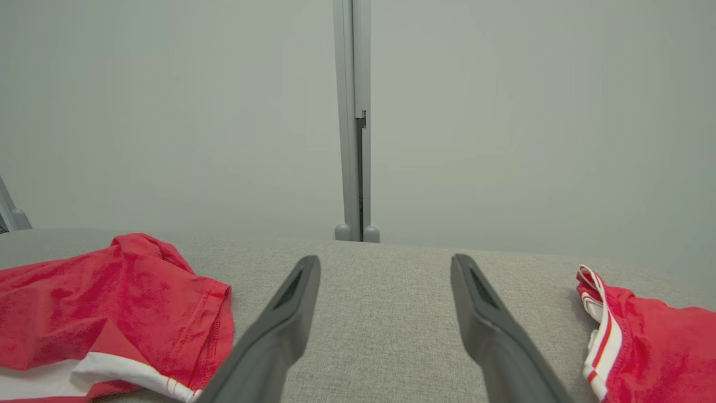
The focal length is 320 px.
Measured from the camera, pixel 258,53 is 71.7 cm away.
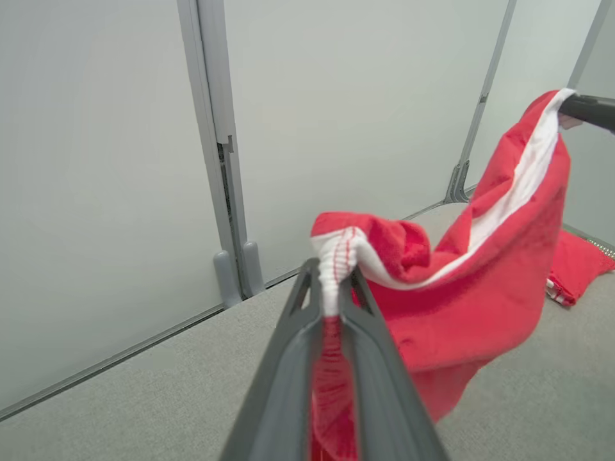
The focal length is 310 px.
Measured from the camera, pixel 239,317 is 44.4 cm away.
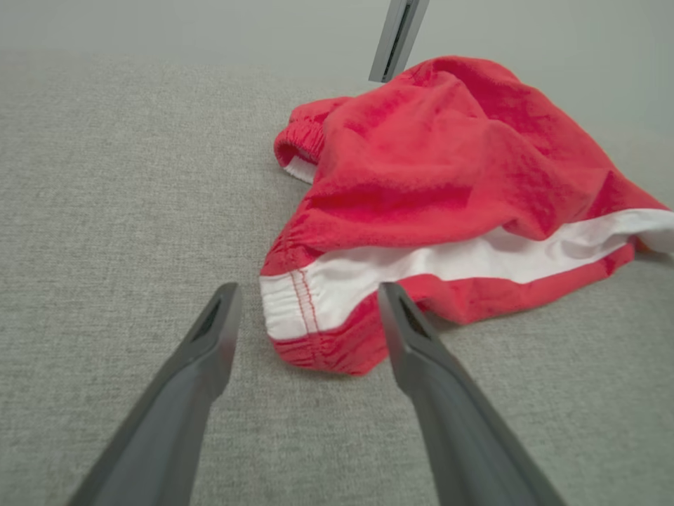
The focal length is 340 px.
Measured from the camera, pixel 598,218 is 20.6 cm away.
